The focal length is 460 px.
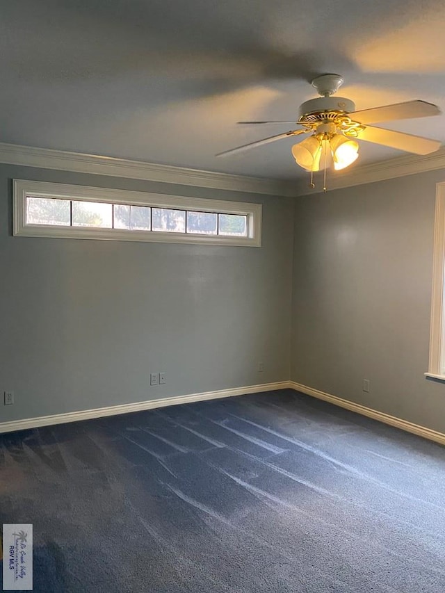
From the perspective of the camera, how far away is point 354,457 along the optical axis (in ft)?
11.8

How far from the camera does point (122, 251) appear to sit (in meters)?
4.49

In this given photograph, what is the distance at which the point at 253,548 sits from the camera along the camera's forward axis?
2406 mm

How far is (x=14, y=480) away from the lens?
122 inches

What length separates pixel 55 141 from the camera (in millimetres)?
3697

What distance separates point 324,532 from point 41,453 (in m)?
2.21

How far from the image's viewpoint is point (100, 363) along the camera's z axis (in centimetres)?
443

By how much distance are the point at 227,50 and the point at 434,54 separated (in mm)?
954

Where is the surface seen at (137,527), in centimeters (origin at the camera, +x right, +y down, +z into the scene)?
(-48, 130, 258)

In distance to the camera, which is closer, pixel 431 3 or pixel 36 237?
pixel 431 3

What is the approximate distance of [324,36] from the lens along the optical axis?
1.96 metres

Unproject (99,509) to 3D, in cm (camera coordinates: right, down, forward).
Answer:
(-74, 129, 277)

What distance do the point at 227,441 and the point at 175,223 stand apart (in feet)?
7.44

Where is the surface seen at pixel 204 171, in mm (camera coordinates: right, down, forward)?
(-191, -1299, 4766)

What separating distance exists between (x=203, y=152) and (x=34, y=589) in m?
3.28

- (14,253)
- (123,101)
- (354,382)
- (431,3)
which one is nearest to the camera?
(431,3)

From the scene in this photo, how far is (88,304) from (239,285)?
1714 millimetres

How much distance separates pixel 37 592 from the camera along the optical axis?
2.07 m

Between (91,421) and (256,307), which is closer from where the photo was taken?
(91,421)

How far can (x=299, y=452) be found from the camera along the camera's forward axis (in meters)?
3.67

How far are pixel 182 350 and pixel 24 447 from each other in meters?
1.79

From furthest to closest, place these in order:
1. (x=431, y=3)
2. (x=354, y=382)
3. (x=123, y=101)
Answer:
1. (x=354, y=382)
2. (x=123, y=101)
3. (x=431, y=3)

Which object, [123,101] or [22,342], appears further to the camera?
[22,342]
